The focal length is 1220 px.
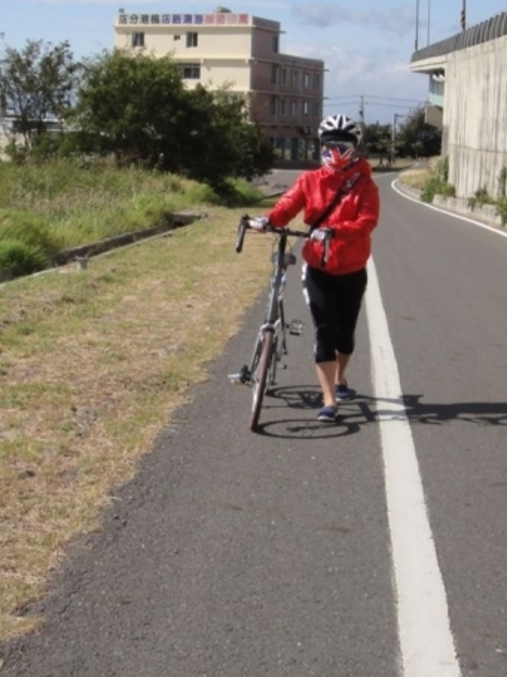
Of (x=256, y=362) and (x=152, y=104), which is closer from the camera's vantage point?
(x=256, y=362)

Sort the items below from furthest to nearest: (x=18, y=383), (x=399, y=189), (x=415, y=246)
(x=399, y=189) → (x=415, y=246) → (x=18, y=383)

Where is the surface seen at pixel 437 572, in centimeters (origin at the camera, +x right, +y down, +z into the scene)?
(75, 95, 510)

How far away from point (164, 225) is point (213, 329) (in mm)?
16173

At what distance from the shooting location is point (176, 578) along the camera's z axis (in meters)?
4.99

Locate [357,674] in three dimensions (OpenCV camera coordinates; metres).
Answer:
(0.34, 1.11, 4.15)

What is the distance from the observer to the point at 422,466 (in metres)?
6.69

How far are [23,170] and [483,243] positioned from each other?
1237 cm

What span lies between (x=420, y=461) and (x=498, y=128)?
102 feet

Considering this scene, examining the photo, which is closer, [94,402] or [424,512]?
[424,512]

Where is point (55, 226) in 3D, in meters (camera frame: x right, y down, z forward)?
(-3.40, -1.91, 20.90)

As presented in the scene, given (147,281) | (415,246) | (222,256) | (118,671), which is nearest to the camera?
(118,671)

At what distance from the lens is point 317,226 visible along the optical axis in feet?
24.6

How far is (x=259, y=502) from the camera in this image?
598 centimetres

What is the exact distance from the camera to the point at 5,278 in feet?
50.6

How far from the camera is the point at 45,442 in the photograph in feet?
22.9

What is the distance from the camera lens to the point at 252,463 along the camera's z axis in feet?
22.0

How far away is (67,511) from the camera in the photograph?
5.78 metres

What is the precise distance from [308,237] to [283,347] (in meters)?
1.09

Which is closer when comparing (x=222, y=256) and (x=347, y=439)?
(x=347, y=439)

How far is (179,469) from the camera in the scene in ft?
21.5

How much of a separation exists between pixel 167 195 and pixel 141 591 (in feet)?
106

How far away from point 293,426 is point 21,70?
6189 centimetres
